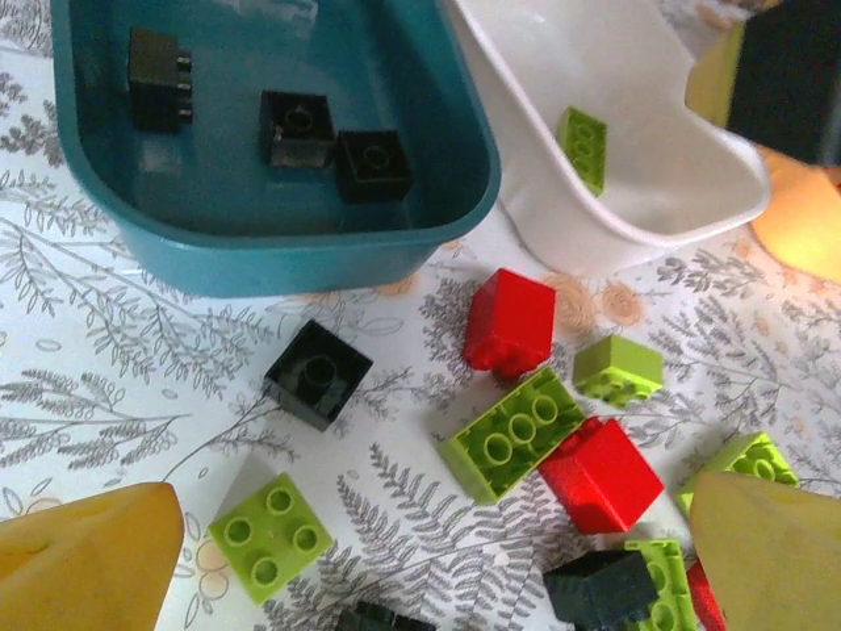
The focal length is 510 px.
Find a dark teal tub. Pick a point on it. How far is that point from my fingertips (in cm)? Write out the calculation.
Where the fingertips would meet: pixel (434, 503), depth ~ 9.4 cm
Dark teal tub: pixel (224, 224), depth ~ 23.6 cm
Ahead = object depth - fingertip depth = 23.6 - 9.4 = 14.2 cm
Right of the fingertips ~ -9.5 cm
Down from the fingertips ~ -7.7 cm
Distance = sqrt(ahead**2 + right**2 + down**2) = sqrt(14.2**2 + (-9.5)**2 + (-7.7)**2) = 18.7 cm
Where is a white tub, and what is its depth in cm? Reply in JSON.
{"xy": [685, 180], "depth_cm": 34.8}
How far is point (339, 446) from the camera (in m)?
0.216
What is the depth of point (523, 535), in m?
0.228
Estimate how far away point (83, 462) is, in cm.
18.2
